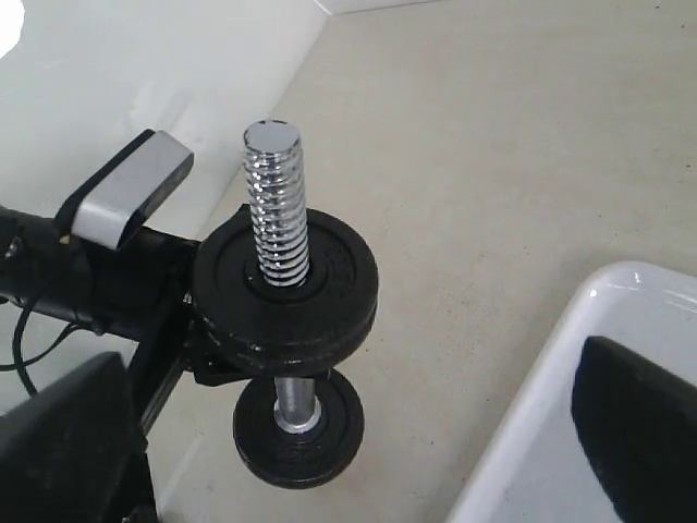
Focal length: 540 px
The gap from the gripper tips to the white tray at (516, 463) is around 25.6 cm.
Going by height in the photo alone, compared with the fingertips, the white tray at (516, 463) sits lower.
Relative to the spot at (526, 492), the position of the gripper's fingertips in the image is higher.
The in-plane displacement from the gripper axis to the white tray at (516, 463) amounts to 10.6 cm to the right and 17.1 cm down.
